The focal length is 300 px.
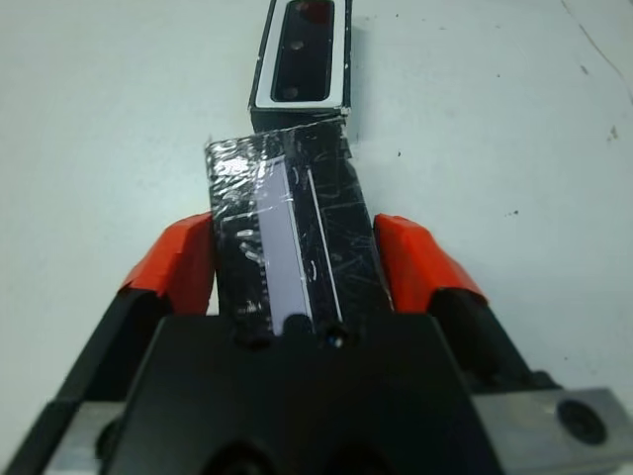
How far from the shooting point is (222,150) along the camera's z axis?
4.76 inches

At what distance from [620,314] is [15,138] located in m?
0.340

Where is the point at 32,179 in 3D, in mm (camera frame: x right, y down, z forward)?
(-158, -41, 174)

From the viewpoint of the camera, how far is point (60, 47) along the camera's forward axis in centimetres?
23.0

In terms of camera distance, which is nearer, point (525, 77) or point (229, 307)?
point (229, 307)

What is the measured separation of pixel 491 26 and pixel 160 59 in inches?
8.87

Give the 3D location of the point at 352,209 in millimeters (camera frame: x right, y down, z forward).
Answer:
(20, -14, 107)

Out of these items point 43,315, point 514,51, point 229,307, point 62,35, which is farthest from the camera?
point 62,35

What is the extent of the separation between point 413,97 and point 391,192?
68 millimetres

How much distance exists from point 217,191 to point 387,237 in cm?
6.6

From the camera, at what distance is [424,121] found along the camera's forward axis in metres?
0.164

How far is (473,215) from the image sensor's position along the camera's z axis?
13.8 cm

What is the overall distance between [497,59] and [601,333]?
0.162m

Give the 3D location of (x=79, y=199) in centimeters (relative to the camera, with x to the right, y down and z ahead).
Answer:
(-12.1, -2.8, 16.5)

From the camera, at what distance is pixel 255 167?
0.116 metres

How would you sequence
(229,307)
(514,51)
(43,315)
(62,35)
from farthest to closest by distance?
1. (62,35)
2. (514,51)
3. (43,315)
4. (229,307)

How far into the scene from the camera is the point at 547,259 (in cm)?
12.6

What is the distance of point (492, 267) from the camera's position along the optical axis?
127 millimetres

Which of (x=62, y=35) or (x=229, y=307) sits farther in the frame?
(x=62, y=35)

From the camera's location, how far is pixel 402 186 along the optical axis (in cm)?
14.8

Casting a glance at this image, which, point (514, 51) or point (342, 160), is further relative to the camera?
point (514, 51)

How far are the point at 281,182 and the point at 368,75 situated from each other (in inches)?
4.66

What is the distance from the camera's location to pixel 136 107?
0.191 metres
